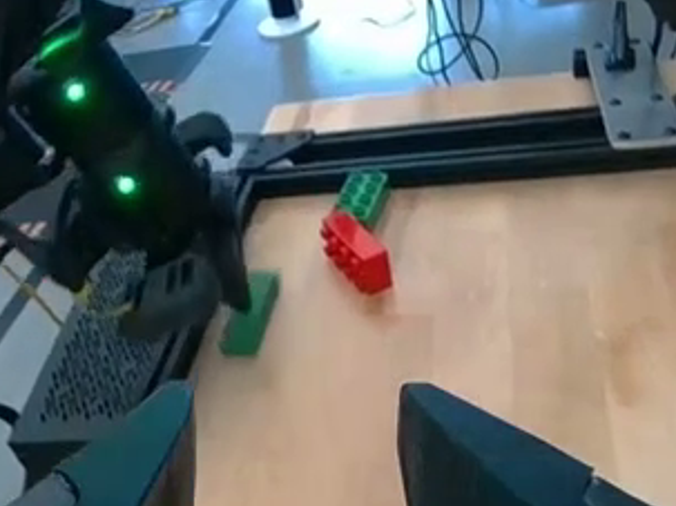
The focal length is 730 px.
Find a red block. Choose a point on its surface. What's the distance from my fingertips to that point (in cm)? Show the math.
Where the fingertips would meet: pixel (302, 425), depth ≈ 11.0 cm
Red block: pixel (355, 250), depth ≈ 49.4 cm
Forward = object depth − fingertip depth = 49.4 − 11.0 = 38.4 cm
Right of the fingertips ≈ 7.2 cm
Down from the fingertips ≈ -5.2 cm
Straight-line distance = √(forward² + right² + down²) = √(38.4² + 7.2² + (-5.2)²) = 39.4 cm
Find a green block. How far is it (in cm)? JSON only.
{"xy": [242, 337], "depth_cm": 49.7}
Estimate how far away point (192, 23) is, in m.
3.71
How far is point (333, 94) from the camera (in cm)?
266.0
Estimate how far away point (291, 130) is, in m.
0.72
